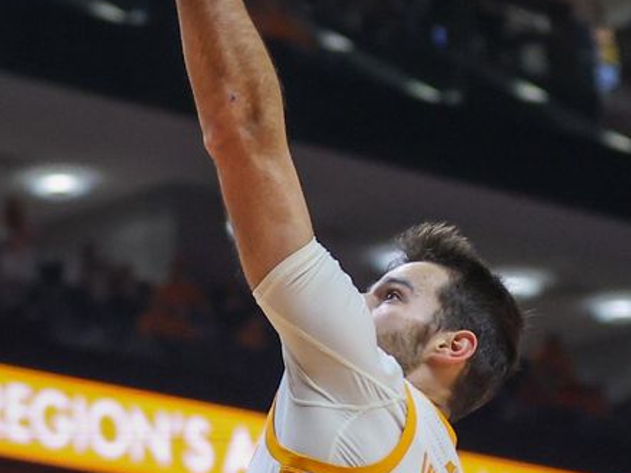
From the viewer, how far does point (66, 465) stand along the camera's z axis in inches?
423

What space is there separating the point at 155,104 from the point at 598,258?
194 inches

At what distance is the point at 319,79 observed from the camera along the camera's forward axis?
13957mm

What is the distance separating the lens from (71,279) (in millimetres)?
15588

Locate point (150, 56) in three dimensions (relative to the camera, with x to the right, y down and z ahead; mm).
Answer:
(-1022, -1111, 13388)

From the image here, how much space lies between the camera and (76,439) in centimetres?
1089

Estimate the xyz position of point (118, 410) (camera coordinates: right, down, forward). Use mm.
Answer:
(-1009, 891, 11116)

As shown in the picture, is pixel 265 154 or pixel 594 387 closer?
pixel 265 154

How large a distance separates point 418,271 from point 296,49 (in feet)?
33.9

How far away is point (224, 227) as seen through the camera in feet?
52.9

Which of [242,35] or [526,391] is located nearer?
[242,35]

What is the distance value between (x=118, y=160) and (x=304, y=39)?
248cm

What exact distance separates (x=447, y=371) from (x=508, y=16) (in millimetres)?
11023

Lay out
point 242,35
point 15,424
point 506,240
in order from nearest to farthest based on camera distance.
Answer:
1. point 242,35
2. point 15,424
3. point 506,240

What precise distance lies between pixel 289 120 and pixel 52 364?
12.3 feet

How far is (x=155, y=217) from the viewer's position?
16362 millimetres

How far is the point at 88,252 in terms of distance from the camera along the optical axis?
13.7 m

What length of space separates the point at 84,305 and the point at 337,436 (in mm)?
8681

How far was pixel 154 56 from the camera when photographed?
44.0 feet

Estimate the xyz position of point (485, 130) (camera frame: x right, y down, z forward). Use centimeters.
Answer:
(115, -72, 1473)

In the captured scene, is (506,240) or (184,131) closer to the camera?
(184,131)

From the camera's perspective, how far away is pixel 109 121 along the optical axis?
14323 mm

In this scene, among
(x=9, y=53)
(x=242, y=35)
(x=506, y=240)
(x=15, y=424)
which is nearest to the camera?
(x=242, y=35)
